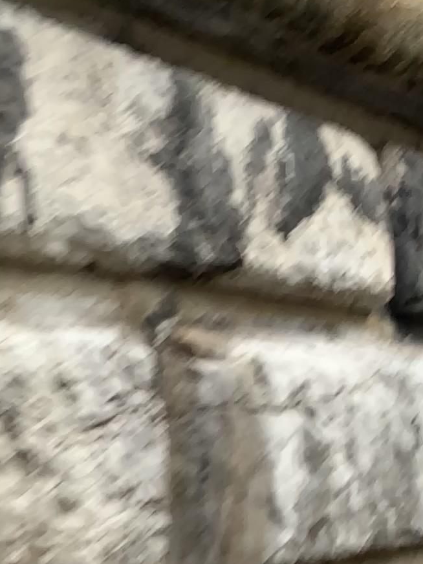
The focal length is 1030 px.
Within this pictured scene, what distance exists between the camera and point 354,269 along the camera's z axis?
70.4 inches

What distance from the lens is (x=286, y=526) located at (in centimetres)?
151

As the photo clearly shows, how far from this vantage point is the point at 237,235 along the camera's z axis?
157cm

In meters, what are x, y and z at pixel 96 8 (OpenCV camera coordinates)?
(-0.17, -0.40, 1.52)

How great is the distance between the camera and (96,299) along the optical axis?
1.41 meters

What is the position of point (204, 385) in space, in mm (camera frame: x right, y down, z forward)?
(-10, 144, 1423)

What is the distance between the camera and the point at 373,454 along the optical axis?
5.55 ft

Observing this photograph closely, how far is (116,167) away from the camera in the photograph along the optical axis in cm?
140

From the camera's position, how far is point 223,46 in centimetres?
171

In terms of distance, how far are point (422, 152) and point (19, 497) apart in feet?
4.25

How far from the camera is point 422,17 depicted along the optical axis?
1.86m

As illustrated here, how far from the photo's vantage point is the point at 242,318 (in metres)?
1.67

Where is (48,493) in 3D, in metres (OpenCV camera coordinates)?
(-0.18, 0.24, 1.18)
